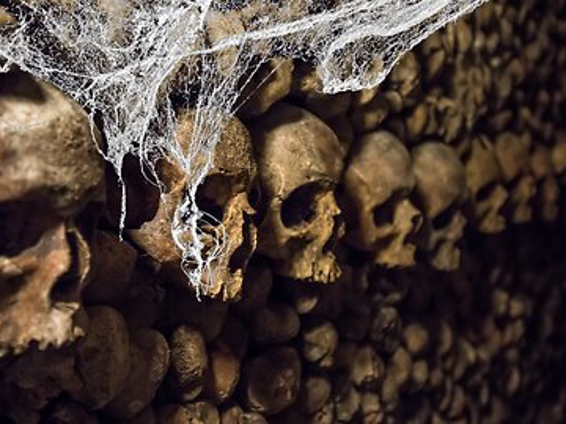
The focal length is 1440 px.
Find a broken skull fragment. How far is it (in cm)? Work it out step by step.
Location: (19, 215)
Opposite edges: (16, 350), (25, 77)
Size in pixels = sqrt((25 - 16)**2 + (350 - 77)**2) = 273 px
Actual size ~ 16.5 cm
Distance from the camera = focal length * actual size / size in pixels = 1440 * 16.5 / 273 = 87.0 cm
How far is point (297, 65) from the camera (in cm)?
107.6
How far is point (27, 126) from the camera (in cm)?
86.0
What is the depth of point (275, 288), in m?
1.141
